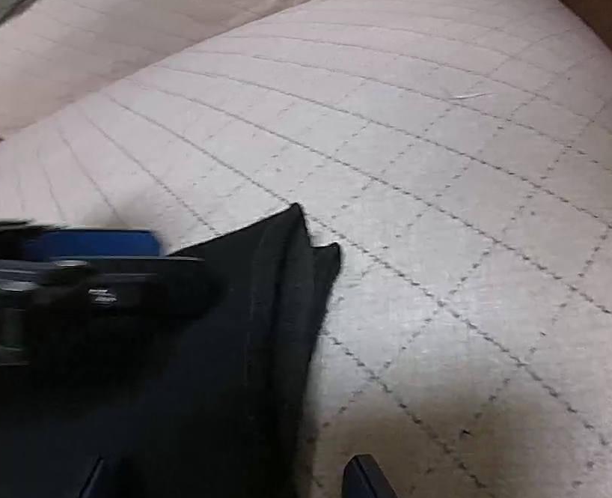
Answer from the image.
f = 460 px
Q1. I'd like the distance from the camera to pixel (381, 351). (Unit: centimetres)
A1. Roughly 14.6cm from the viewpoint.

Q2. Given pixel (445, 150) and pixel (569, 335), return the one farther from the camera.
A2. It would be pixel (445, 150).

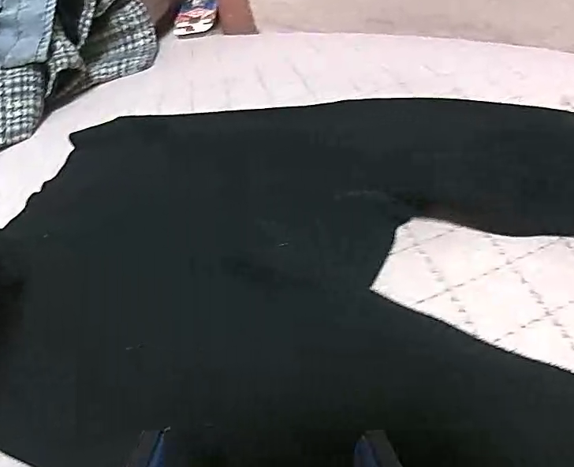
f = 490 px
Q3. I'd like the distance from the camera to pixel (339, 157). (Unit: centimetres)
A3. Roughly 28.4cm from the viewpoint.

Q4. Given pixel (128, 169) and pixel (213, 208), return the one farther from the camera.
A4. It would be pixel (128, 169).

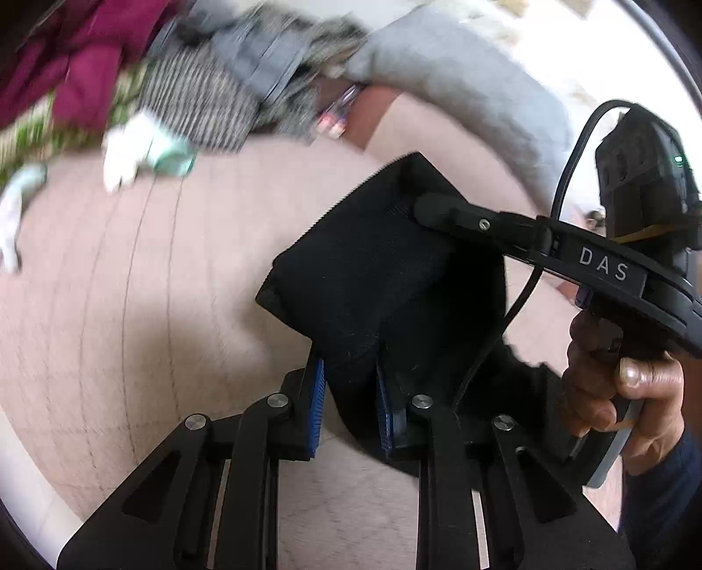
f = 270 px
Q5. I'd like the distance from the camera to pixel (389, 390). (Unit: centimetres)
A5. Roughly 8.6cm from the viewpoint.

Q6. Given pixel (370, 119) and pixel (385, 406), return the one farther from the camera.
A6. It would be pixel (370, 119).

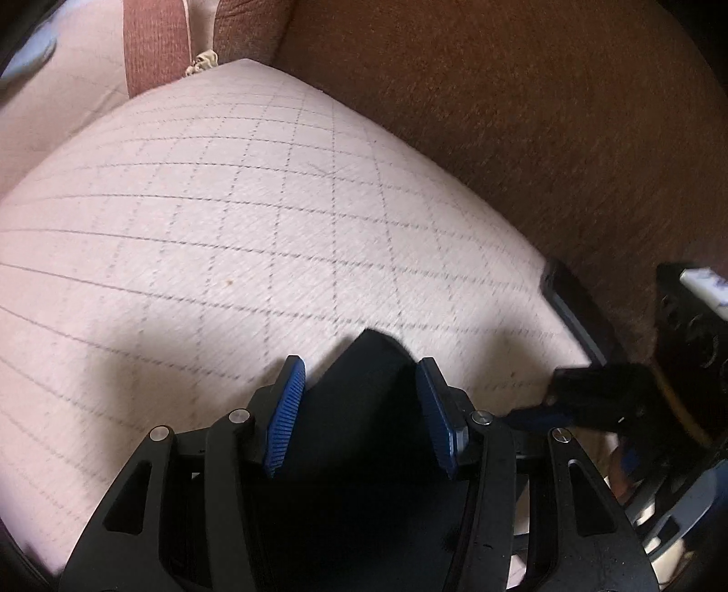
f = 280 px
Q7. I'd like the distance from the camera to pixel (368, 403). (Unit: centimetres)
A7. Roughly 11.7cm from the viewpoint.

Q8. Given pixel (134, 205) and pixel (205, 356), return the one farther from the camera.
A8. It would be pixel (134, 205).

